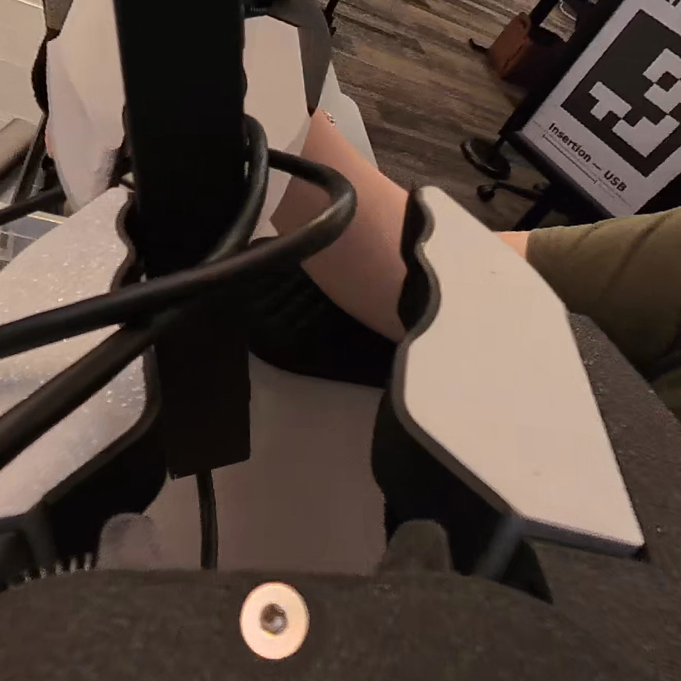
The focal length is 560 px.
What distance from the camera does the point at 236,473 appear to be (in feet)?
1.220

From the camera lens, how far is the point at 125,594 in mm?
55

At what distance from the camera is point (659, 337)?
1.324 feet

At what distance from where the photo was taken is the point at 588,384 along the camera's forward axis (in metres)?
0.085

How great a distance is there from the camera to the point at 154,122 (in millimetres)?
91

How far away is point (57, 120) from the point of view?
0.423 ft

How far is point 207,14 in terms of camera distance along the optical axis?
83mm

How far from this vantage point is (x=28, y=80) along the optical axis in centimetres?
39.5

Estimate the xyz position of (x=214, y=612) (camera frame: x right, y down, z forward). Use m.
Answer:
(-0.012, 0.023, 0.055)

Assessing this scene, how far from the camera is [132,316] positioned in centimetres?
7.9
